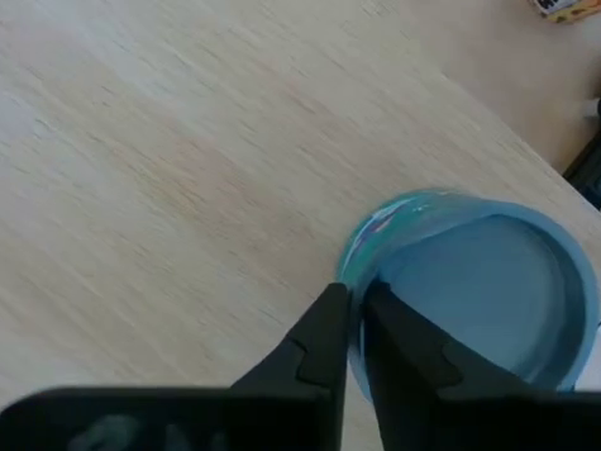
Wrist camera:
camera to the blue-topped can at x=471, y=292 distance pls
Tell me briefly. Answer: 123 millimetres or so.
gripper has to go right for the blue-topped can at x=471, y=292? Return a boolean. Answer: true
